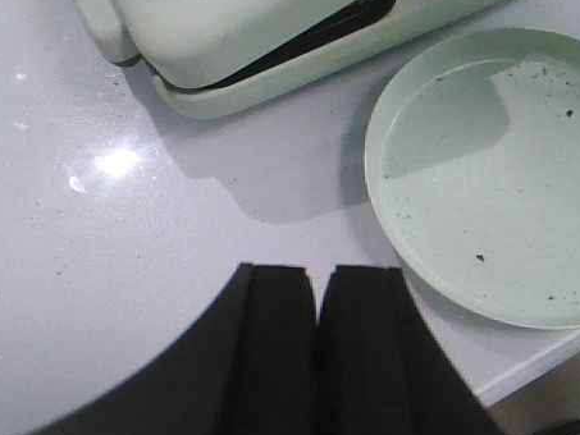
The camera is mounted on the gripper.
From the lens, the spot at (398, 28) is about 35.2 cm away.
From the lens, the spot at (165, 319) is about 34.9 cm away.
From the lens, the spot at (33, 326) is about 35.2 cm away.
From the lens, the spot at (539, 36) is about 37.5 cm away.
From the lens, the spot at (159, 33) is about 29.5 cm away.
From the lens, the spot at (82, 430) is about 7.1 cm away.
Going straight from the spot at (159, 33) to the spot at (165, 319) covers 15.1 cm.
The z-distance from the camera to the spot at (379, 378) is 8.4 cm.
